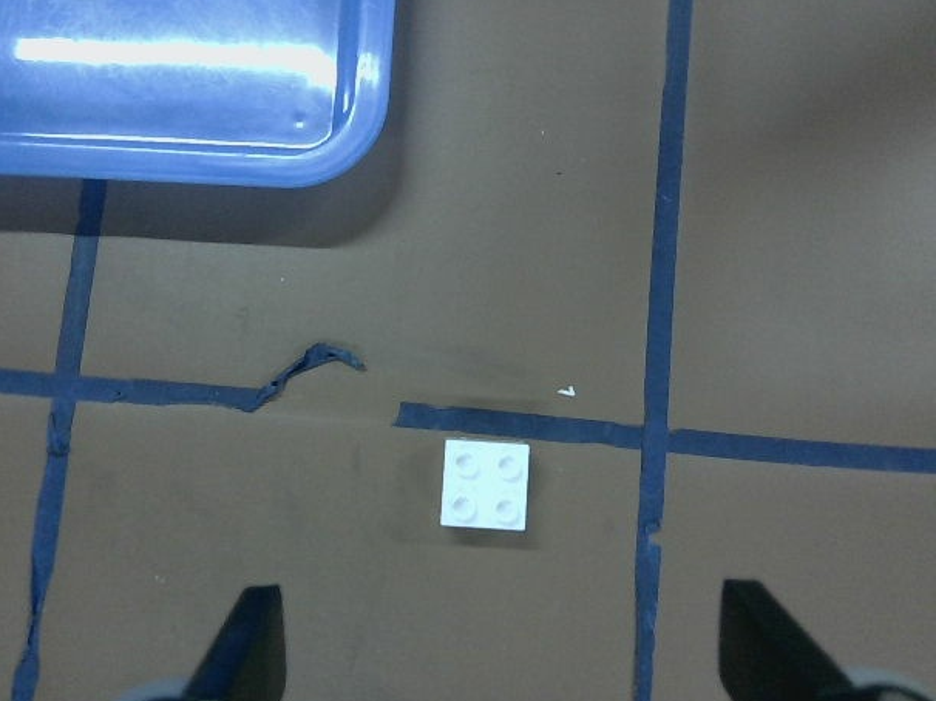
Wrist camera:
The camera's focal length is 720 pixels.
wrist cam: the blue tray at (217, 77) above or below the jaws' center line, how far
Give it in meters. Count up as positive.
Answer:
+0.152
how far ahead along the gripper direction is the blue tray
Give it in meters.
Answer:
0.160
Relative to the gripper, how far over to the left or right is the blue tray? Give it in meters. Positive means right.
Answer:
-0.109
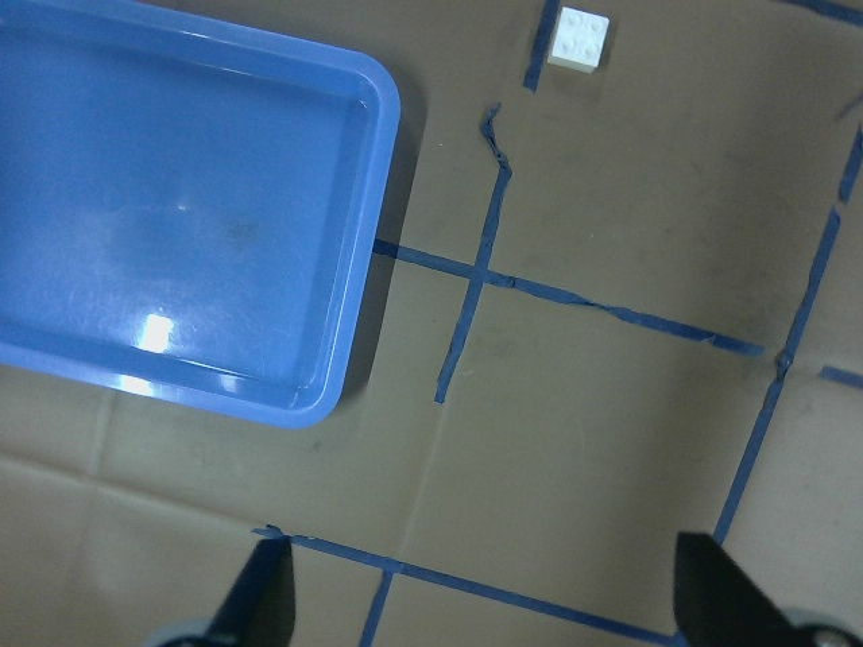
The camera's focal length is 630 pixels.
wrist cam: the blue tray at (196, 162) above or below the jaws' center line, how far
Give it in meters. Use signs: + is up.
Answer:
+0.141
how far ahead along the gripper direction is the blue tray
Give it in meters.
Answer:
0.314
Relative to the gripper, how far over to the left or right is the blue tray? Give it in meters. Use signs: + is right.
Answer:
-0.186
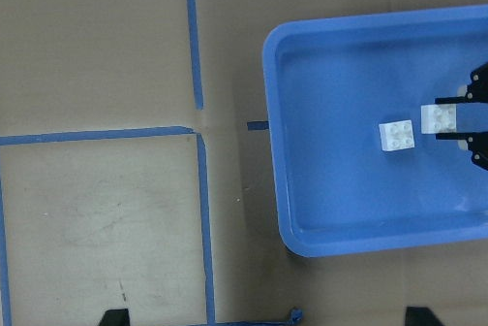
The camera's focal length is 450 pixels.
wrist cam: the blue tray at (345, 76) above or below the jaws' center line, how far
Give it in meters. Count up as positive.
Answer:
+0.104
how far ahead along the gripper direction is the blue tray
Give it in meters.
Answer:
0.395
Relative to the gripper, how far over to the left or right is the blue tray? Give it in meters. Count right as positive.
Answer:
+0.117
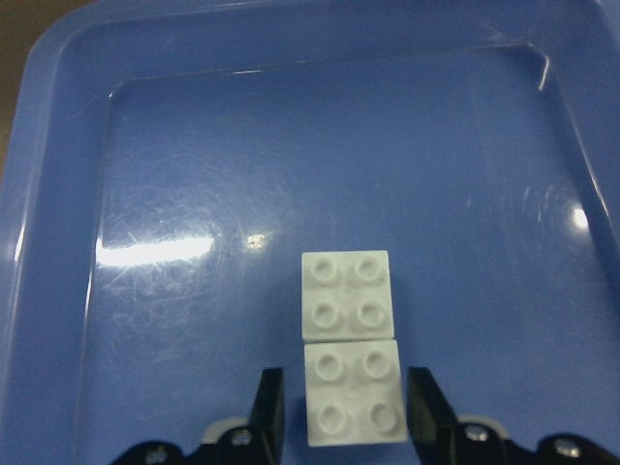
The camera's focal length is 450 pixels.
wrist cam: the blue tray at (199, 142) above or below the jaws' center line, how far
Give it in meters. Positive means up.
Answer:
+0.093
how far ahead along the gripper direction is the blue tray
Give it in meters.
Answer:
0.061
Relative to the gripper, how far over to the left or right is the blue tray? Give it in meters. Use signs: + is right.
Answer:
-0.065
